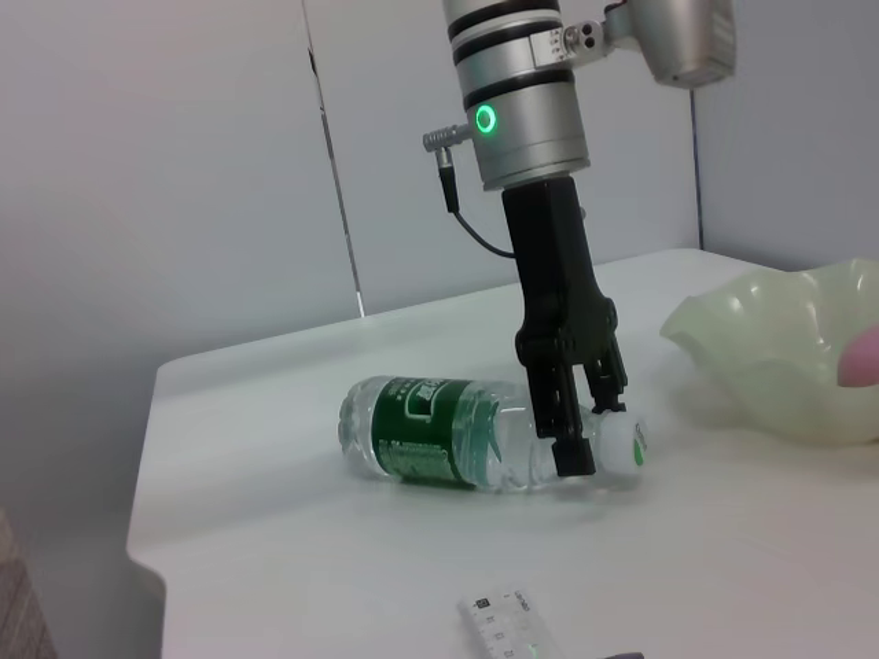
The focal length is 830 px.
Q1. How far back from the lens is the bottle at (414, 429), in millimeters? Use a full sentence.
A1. The bottle at (414, 429) lies at roughly 465 millimeters from the camera.

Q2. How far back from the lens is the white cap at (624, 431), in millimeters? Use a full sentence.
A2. The white cap at (624, 431) lies at roughly 425 millimeters from the camera.

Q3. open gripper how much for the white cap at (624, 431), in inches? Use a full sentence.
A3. The breadth of the white cap at (624, 431) is about 0.9 inches.

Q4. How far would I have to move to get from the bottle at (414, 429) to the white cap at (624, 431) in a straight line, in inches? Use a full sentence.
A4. Going straight from the bottle at (414, 429) to the white cap at (624, 431) covers 4.6 inches.

